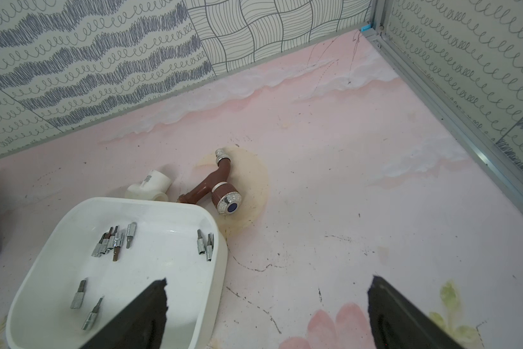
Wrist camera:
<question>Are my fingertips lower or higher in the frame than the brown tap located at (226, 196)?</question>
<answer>Lower.</answer>
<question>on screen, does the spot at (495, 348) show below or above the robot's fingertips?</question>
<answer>Below.</answer>
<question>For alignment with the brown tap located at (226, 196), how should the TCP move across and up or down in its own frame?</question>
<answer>Left 5.5 centimetres; down 7.7 centimetres.</answer>
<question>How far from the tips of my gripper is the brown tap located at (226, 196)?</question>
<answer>20.6 centimetres.</answer>
